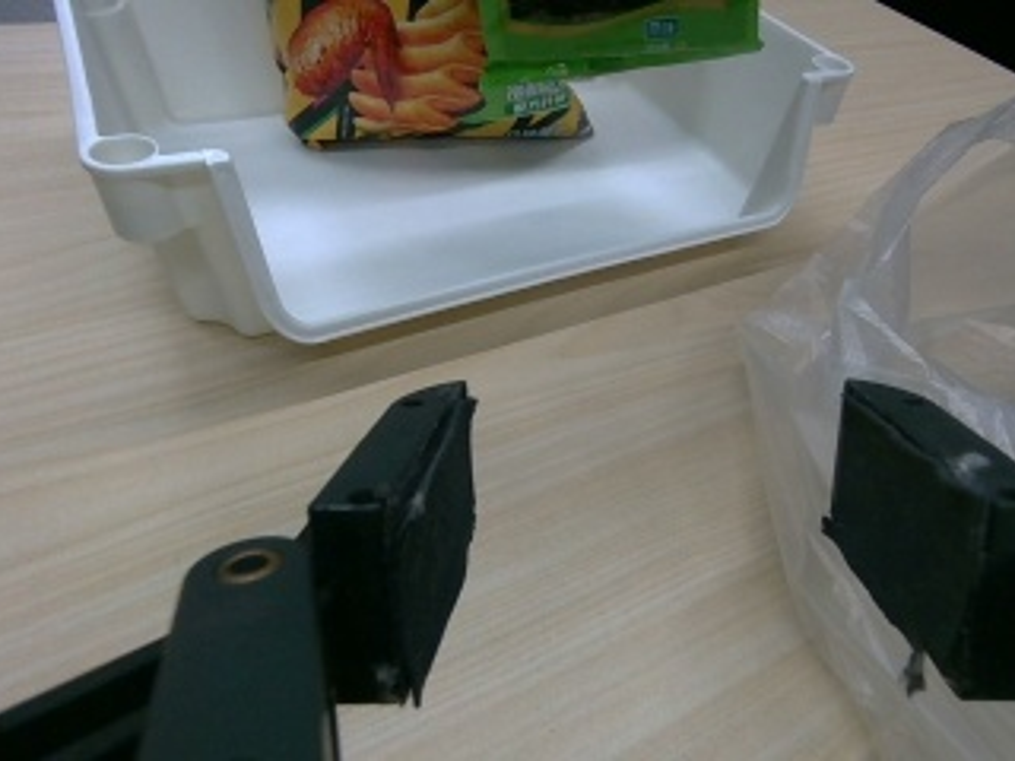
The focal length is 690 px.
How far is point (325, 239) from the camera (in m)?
0.296
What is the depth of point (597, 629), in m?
0.197
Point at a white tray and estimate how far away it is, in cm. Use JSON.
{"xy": [315, 245], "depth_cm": 29.2}
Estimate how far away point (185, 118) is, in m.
0.341
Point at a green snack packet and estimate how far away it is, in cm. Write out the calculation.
Pixel: (563, 39)
Edges: (486, 41), (759, 41)
Size in the image = 759 - 486 = 273 px
True size ≈ 10.4 cm
Distance = focal length · true size / size in the image = 690 · 10.4 / 273 = 26.3 cm
